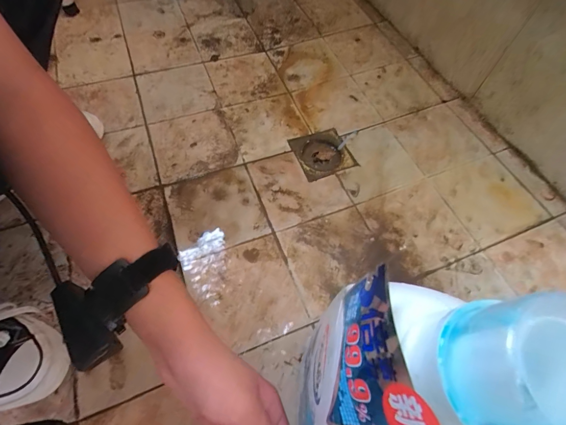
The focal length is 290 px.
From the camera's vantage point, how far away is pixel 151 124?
22.55 inches

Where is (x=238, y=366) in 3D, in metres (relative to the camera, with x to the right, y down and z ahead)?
(-0.034, 0.119, 0.227)

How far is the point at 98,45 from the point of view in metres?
0.67

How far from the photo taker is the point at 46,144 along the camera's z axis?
225 millimetres

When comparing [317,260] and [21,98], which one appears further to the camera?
[317,260]

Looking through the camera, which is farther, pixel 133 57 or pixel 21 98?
pixel 133 57

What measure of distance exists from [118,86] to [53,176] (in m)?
0.47

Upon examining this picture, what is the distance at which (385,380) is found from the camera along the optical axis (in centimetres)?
13.1

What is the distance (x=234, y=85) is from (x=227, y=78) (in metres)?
0.02

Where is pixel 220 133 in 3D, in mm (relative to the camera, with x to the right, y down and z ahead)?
(-121, -153, 565)

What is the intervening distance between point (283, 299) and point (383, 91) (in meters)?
0.48

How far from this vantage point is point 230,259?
449 mm

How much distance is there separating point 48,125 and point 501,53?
2.259 feet

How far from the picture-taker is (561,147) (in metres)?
0.49

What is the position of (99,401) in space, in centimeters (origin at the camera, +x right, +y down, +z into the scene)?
(-22.0, 22.6, 35.2)

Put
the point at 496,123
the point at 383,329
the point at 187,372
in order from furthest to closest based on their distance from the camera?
the point at 496,123
the point at 187,372
the point at 383,329

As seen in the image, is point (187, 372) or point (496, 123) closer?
point (187, 372)

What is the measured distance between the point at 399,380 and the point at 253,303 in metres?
0.32

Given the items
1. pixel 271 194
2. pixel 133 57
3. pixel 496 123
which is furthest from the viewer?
pixel 133 57

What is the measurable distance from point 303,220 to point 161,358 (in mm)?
308

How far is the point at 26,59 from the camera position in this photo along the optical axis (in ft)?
0.77

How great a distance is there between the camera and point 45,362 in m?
0.33

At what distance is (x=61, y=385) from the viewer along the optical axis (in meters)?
0.36
